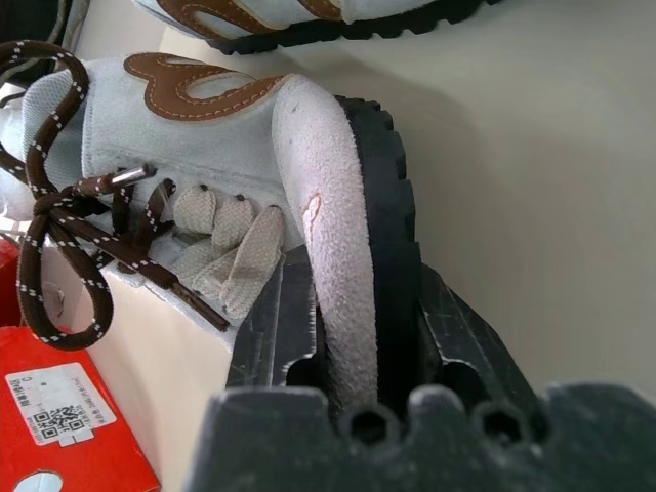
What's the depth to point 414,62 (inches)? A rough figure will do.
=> 5 in
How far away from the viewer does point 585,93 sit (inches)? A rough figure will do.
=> 4 in
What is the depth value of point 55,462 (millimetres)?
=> 210 mm
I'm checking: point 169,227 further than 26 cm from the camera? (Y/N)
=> N
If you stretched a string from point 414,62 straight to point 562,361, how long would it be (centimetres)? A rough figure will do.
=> 9 cm
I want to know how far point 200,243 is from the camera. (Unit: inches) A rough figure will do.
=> 5 in
